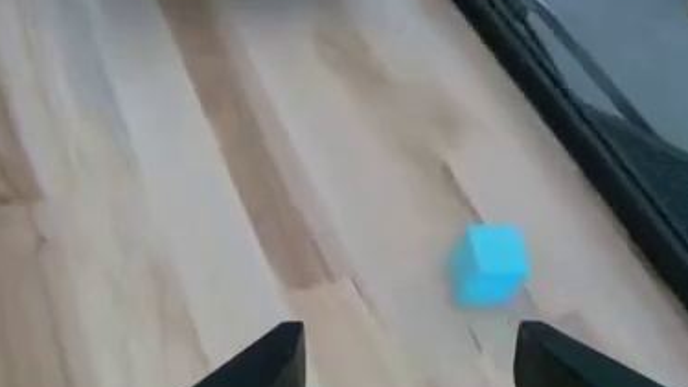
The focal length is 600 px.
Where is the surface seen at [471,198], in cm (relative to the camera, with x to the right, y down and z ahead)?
(7.8, 0.3, 36.4)

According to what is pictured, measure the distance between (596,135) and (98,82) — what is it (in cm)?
31.8

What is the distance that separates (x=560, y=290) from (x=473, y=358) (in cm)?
7.6

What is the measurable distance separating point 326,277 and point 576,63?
79.02 inches

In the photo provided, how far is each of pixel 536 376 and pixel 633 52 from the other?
2430 mm

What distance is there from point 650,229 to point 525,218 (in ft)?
0.261

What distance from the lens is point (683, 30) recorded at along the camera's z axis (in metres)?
2.418

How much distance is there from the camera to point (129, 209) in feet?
0.998

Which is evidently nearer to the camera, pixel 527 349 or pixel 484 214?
pixel 527 349

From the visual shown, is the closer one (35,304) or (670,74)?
(35,304)

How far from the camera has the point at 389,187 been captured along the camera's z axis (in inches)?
13.94

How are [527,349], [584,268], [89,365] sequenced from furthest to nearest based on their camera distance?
[584,268]
[89,365]
[527,349]

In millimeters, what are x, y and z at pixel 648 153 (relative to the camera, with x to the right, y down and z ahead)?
(456, -59, 892)

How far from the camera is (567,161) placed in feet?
1.329

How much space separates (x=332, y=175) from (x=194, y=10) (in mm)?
161

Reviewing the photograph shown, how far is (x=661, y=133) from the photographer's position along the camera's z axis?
1937 millimetres

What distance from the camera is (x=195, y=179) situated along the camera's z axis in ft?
1.068

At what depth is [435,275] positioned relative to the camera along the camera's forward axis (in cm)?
32.0

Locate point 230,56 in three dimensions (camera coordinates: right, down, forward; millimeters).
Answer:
(-72, -87, 395)

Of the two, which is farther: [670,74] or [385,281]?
[670,74]

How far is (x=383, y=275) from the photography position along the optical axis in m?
0.313

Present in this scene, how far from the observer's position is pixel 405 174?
363 mm

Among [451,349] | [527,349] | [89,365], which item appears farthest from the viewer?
[451,349]
